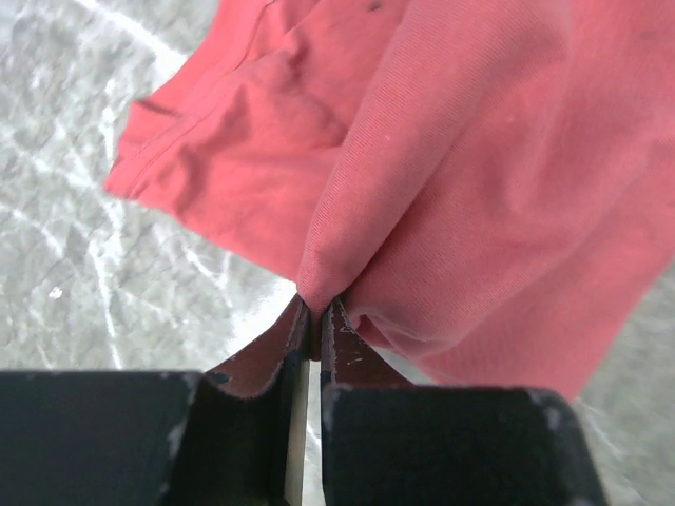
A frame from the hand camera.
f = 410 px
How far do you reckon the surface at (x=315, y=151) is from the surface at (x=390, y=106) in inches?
About 2.9 in.

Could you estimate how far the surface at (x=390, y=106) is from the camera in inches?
About 5.0 in.

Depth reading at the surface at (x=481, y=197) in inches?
About 5.7 in.

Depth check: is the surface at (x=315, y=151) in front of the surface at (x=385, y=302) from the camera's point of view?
Nope.

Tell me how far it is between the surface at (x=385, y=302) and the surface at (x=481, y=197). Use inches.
About 2.0 in.

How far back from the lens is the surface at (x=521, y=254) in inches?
About 5.9 in.

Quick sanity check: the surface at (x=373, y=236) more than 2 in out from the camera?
Yep.

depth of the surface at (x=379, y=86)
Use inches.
About 5.0 in.

